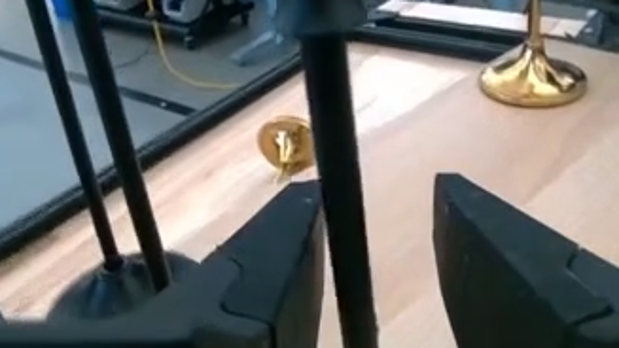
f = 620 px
In 3D, how far are the fingertips from the gold holder located at (534, 82) in cm?
My estimate: 30.3 centimeters.
